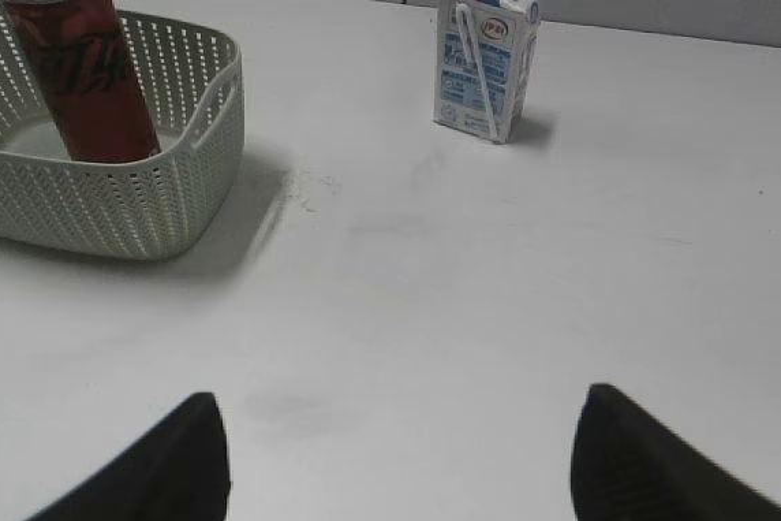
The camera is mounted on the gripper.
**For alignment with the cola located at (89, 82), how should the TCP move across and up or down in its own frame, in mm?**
left: 172 millimeters, up: 29 millimeters

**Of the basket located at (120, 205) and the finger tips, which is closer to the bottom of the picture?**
the finger tips

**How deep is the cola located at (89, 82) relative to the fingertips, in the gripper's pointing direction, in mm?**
~304 millimeters

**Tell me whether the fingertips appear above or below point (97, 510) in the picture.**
above

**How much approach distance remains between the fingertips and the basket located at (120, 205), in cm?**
~28 centimeters

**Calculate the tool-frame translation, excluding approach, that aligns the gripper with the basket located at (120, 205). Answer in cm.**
left: 16 centimeters, down: 4 centimeters

